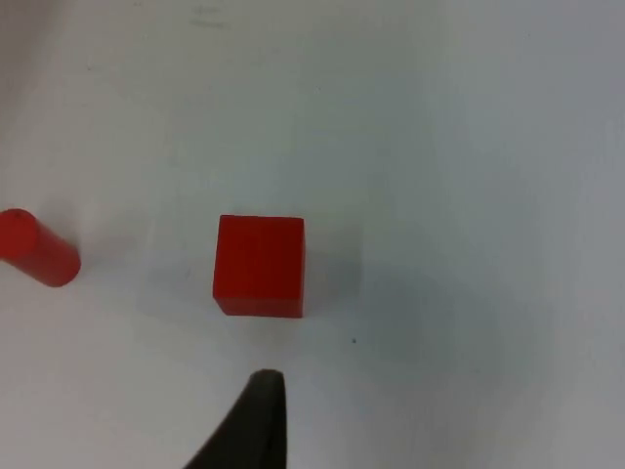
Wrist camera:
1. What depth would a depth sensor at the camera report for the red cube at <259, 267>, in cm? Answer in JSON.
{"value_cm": 32.3}
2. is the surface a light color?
yes, the surface is a pale grayish white.
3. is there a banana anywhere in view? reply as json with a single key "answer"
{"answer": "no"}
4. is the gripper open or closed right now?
i can't tell for sure, since only one dark piece shows at the bottom edge.
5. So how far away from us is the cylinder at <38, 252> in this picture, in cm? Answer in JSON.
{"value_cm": 32.6}
